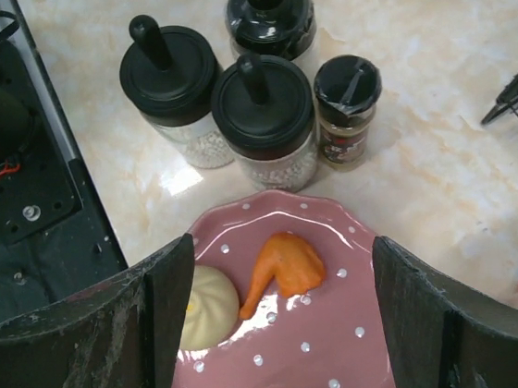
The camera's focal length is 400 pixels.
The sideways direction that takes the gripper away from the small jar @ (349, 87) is left.
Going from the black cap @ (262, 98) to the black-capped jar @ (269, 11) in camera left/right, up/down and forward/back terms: 0 centimetres right, 6 centimetres up and 2 centimetres forward.
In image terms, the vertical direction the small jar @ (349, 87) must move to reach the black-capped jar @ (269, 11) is up.
